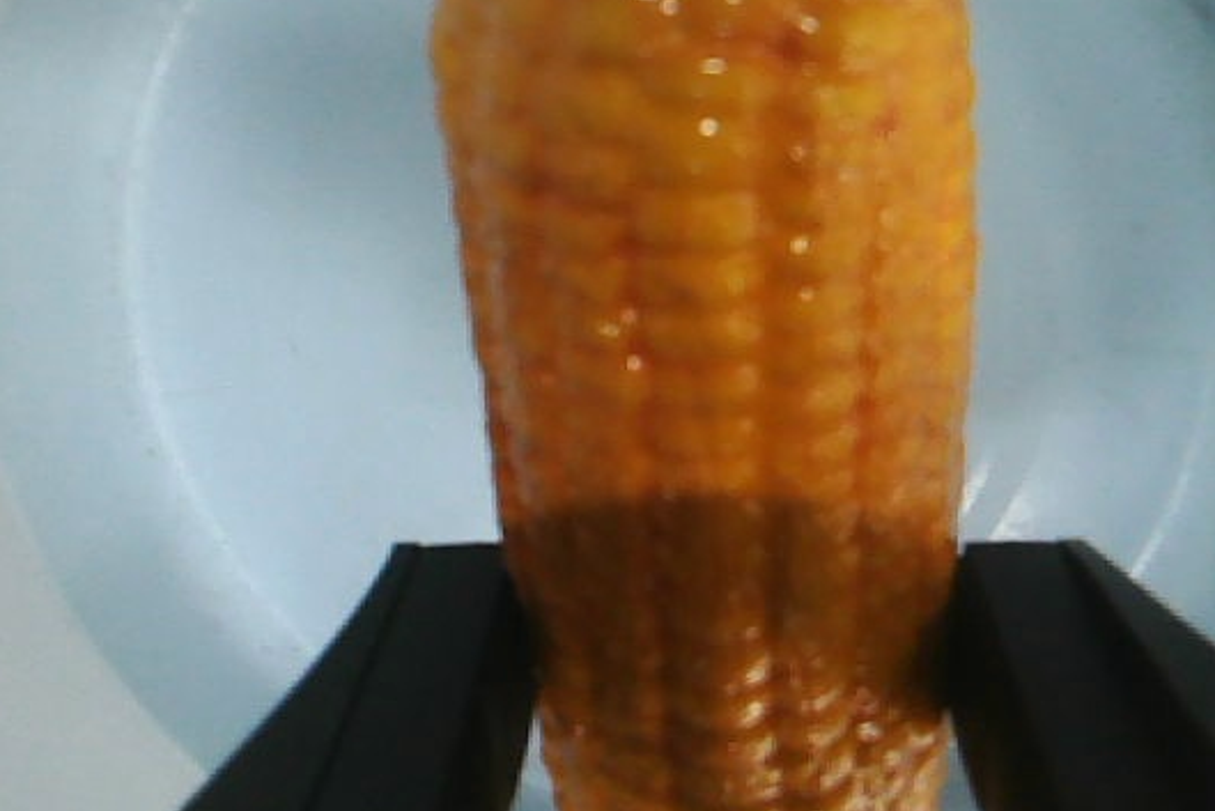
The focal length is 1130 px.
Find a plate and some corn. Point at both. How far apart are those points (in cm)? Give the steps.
Plate: pixel (1188, 260), depth ≈ 14.6 cm
Corn: pixel (694, 260), depth ≈ 8.4 cm
Offset across the image ≈ 6.2 cm
Depth offset = 14.6 − 8.4 = 6.2 cm
Distance = √(offset across the image² + depth offset²) = √(6.2² + 6.2²) = 8.8 cm
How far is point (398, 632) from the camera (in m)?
0.099
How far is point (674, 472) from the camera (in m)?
0.091
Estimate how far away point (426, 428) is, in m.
0.166
